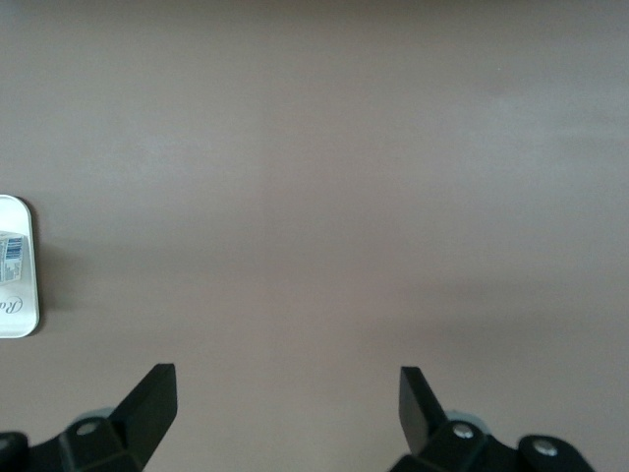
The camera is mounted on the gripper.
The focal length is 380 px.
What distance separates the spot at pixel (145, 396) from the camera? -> Around 12.4 centimeters
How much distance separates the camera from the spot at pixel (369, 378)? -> Around 60.5 centimeters
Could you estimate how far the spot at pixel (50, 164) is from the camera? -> Around 56.7 centimeters
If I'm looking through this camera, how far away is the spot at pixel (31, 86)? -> Around 55.6 centimeters
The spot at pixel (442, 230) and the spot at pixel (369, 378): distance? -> Around 26.0 centimeters
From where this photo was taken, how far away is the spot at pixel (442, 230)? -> Around 58.3 centimeters
